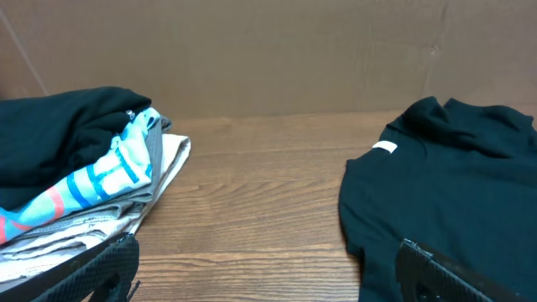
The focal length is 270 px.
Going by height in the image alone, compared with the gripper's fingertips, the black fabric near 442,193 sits higher.
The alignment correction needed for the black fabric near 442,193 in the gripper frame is 233 millimeters to the right and 138 millimeters down.
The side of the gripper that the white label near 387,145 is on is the right.
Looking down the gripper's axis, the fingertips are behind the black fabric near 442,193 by 233 millimeters.
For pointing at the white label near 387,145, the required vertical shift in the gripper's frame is down.
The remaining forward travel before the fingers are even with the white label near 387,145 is 357 millimeters.
